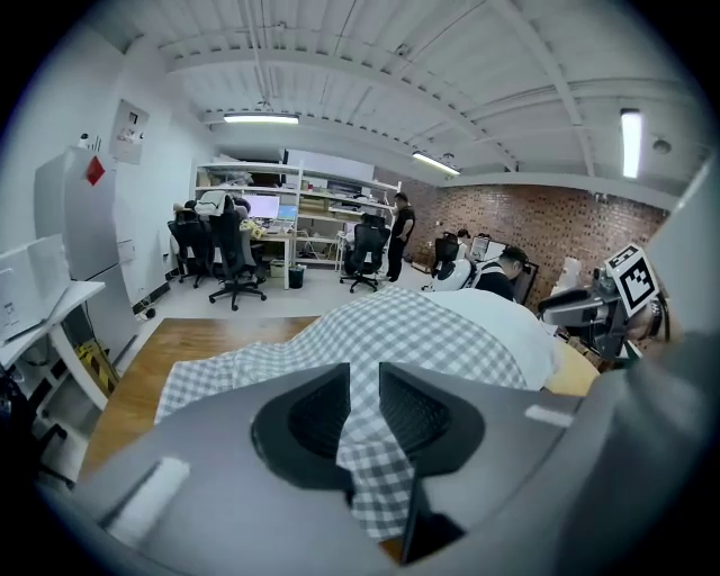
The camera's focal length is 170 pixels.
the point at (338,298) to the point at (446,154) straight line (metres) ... 3.3
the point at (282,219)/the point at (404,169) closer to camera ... point at (282,219)
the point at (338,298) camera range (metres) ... 2.3
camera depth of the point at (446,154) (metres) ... 2.6
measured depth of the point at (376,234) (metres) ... 2.3
